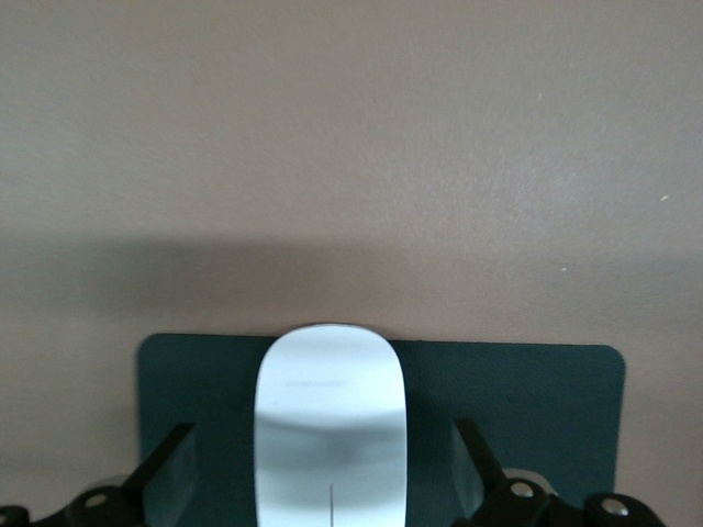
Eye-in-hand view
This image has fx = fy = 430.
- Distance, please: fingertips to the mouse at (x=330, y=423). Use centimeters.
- 0.4 centimeters
